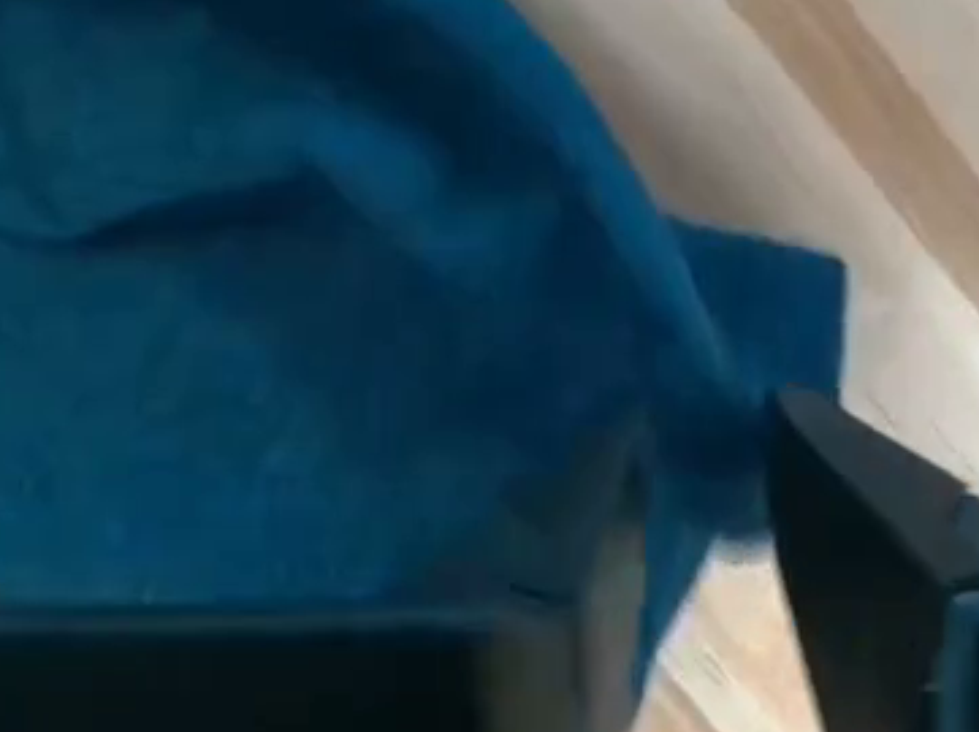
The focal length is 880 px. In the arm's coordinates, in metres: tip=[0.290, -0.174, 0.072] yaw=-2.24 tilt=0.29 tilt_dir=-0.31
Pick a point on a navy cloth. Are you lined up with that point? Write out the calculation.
Navy cloth: pixel (242, 258)
Going straight down, the gripper lands at: (713, 351)
Error right in the image ≈ -0.096 m
Error up in the image ≈ 0.015 m
Image right, in the arm's axes = (cos(yaw), sin(yaw)) = (cos(-2.24), sin(-2.24)) = (-0.620, -0.784)
Image up, in the arm's axes = (-sin(yaw), cos(yaw)) = (0.784, -0.620)
Move = error right × image right + error up × image up = -0.096 × (-0.620, -0.784) + 0.015 × (0.784, -0.620) = (0.071, 0.066) m
Target = tip + move = (0.290, -0.174) + (0.071, 0.066) = (0.361, -0.108) m
Distance to move = √(0.071² + 0.066²) = 0.097 m
Lined up (within 0.02 m)? 0.097 ≥ 0.02, so no
